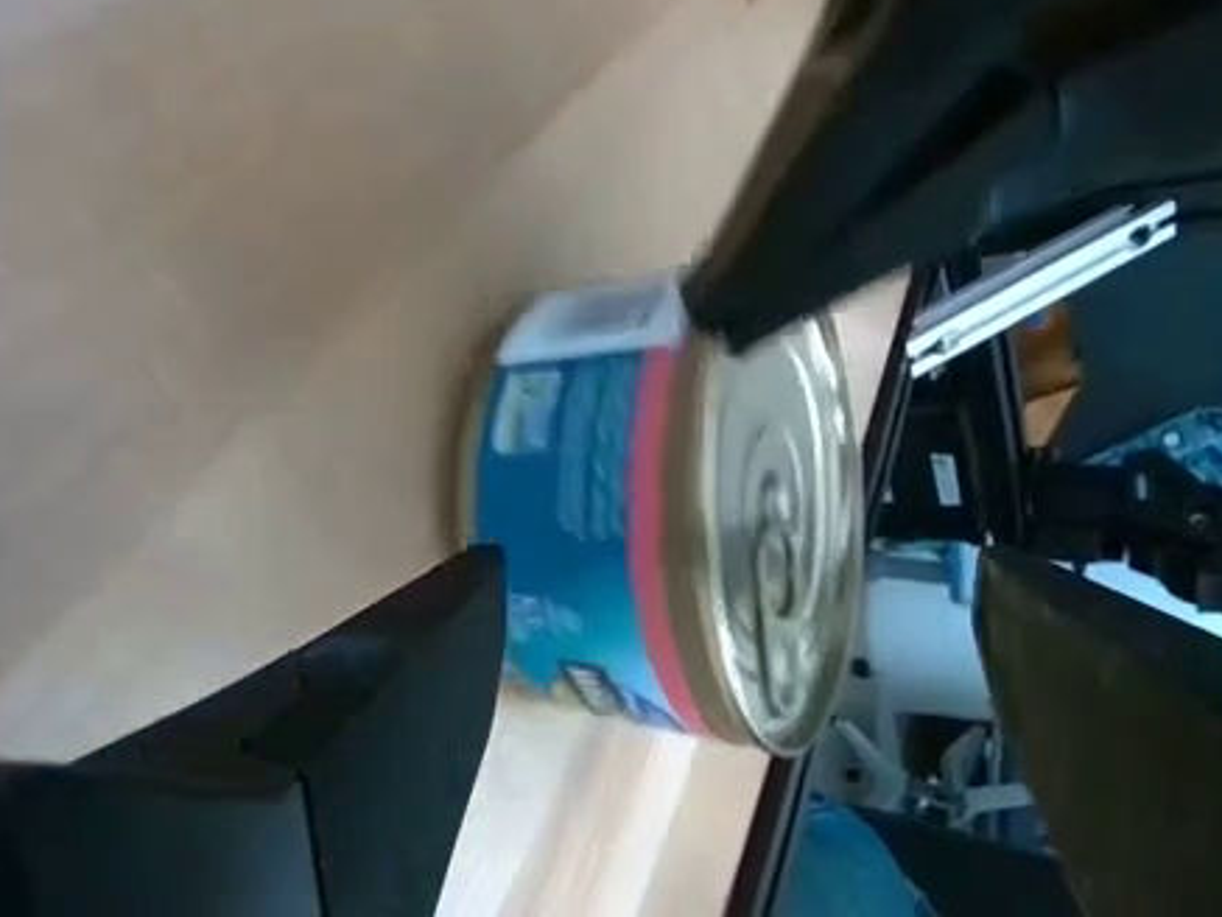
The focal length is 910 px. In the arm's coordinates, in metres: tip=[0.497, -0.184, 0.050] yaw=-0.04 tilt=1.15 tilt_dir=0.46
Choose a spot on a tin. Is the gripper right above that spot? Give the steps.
Tin: pixel (658, 445)
Where the gripper would land: (383, 571)
Error right in the picture ≈ 0.009 m
Error up in the picture ≈ 0.017 m
Picture right, in the arm's axes = (cos(yaw), sin(yaw)) = (cos(-0.04), sin(-0.04)) = (0.999, -0.040)
Picture up, in the arm's axes = (-sin(yaw), cos(yaw)) = (0.040, 0.999)
Move = error right * picture right + error up * picture up = 0.009 * (0.999, -0.040) + 0.017 * (0.040, 0.999) = (0.010, 0.017) m
Target = tip + move = (0.497, -0.184) + (0.010, 0.017) = (0.507, -0.167) m
Length of the move = sqrt(0.010^2 + 0.017^2) = 0.01972 m
Lined up (within 0.02 m)? 0.01972 < 0.02, so yes
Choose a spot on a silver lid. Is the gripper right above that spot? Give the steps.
Silver lid: pixel (781, 501)
Where the gripper would land: (383, 571)
Error right in the picture ≈ 0.038 m
Error up in the picture ≈ 0.010 m
Picture right, in the arm's axes = (cos(yaw), sin(yaw)) = (cos(-0.04), sin(-0.04)) = (0.999, -0.040)
Picture up, in the arm's axes = (-sin(yaw), cos(yaw)) = (0.040, 0.999)
Move = error right * picture right + error up * picture up = 0.038 * (0.999, -0.040) + 0.010 * (0.040, 0.999) = (0.038, 0.008) m
Target = tip + move = (0.497, -0.184) + (0.038, 0.008) = (0.535, -0.176) m
Length of the move = sqrt(0.038^2 + 0.008^2) = 0.039 m
Lined up (within 0.02 m)? 0.039 >= 0.02, so no
